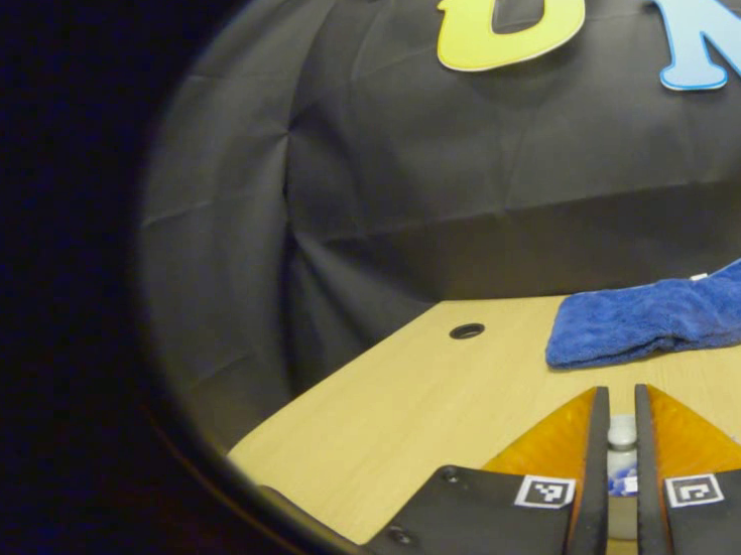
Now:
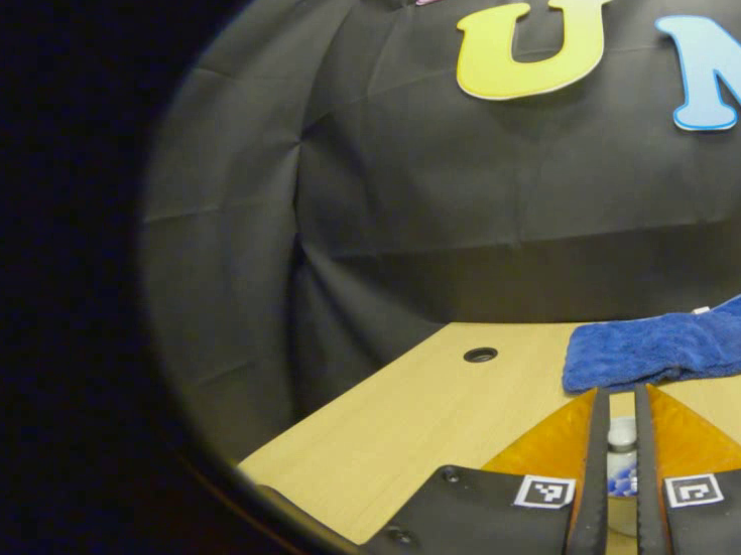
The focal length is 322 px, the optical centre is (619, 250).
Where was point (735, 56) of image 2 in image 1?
[722, 19]
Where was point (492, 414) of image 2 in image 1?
[472, 391]
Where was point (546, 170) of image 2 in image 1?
[530, 138]
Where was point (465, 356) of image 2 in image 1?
[451, 333]
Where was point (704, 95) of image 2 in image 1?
[691, 55]
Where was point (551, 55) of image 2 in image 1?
[532, 25]
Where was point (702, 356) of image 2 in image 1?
[697, 323]
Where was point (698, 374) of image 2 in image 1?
[693, 344]
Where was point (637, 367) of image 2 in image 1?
[626, 336]
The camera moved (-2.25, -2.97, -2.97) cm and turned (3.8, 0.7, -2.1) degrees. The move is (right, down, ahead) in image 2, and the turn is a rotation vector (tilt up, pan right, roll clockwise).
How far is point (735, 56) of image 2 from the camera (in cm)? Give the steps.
In image 1: (722, 19)
Lens distortion: too large to triangulate
Depth ≈ 53.7 cm
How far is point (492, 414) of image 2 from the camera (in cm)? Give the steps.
In image 1: (472, 391)
Lens distortion: too large to triangulate
Depth ≈ 30.9 cm
